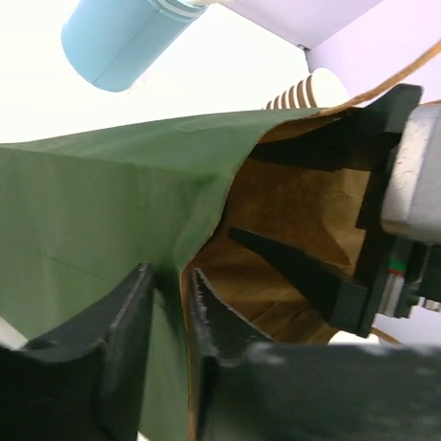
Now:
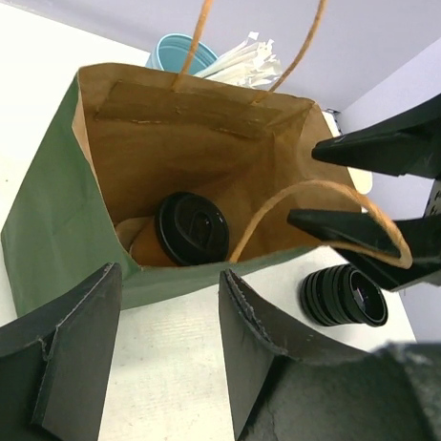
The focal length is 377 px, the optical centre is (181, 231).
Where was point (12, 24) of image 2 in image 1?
out of view
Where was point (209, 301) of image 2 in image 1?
hidden
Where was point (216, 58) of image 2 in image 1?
out of view
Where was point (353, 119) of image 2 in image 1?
[324, 58]
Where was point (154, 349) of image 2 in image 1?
hidden
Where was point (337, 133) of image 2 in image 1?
[307, 71]
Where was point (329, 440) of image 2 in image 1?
on the gripper
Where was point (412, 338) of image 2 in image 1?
hidden
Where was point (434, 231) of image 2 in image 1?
moved
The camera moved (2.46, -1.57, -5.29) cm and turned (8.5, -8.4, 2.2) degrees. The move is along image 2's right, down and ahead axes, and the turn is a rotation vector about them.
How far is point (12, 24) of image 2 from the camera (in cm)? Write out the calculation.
Match in image 1: out of view, so can't triangulate
Depth by eye ≈ 52.5 cm
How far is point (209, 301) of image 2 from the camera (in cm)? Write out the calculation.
Match in image 1: hidden, so can't triangulate
Depth by eye ≈ 51.4 cm
